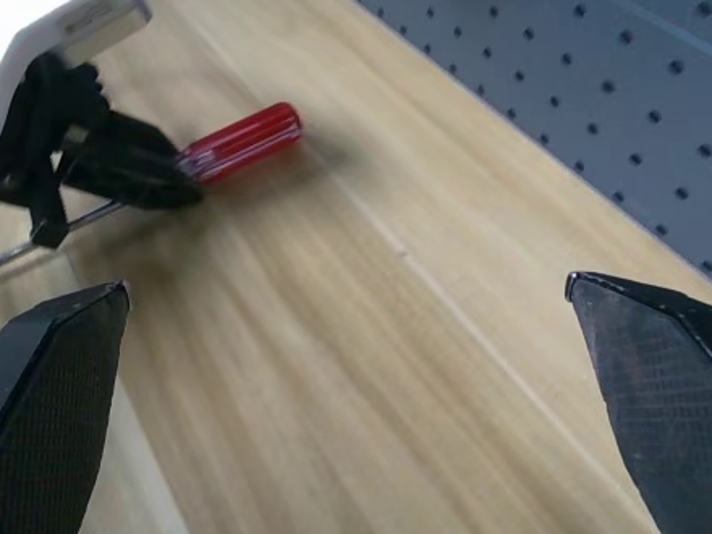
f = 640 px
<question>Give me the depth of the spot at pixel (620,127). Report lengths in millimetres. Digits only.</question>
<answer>280</answer>
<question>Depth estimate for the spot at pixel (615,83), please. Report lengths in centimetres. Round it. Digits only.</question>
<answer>27</answer>
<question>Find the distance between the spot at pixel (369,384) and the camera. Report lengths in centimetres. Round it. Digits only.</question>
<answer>26</answer>
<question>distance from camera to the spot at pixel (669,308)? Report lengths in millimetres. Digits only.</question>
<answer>85</answer>
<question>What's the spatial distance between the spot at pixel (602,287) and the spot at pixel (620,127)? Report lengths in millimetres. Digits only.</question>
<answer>205</answer>
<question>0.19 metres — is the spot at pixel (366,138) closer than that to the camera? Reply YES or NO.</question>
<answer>NO</answer>
